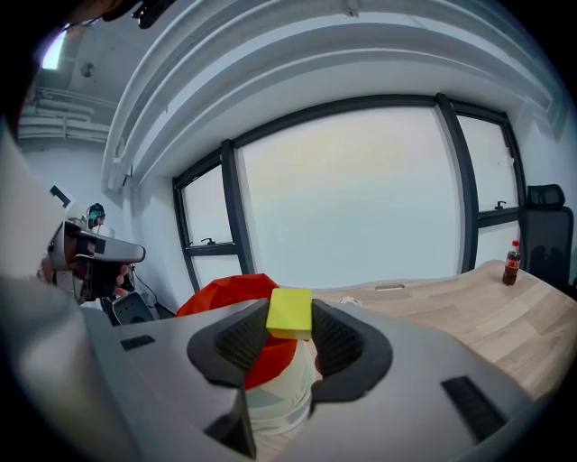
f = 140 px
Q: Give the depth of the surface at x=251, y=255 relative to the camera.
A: Approximately 108.8 centimetres.
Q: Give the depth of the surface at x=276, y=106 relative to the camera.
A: Approximately 68.0 centimetres.
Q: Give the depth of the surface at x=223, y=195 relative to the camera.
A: Approximately 109.6 centimetres.
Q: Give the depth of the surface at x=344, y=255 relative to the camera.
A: Approximately 85.0 centimetres.
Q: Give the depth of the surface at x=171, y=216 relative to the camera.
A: Approximately 130.1 centimetres.
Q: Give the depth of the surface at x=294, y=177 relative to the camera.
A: Approximately 89.2 centimetres.
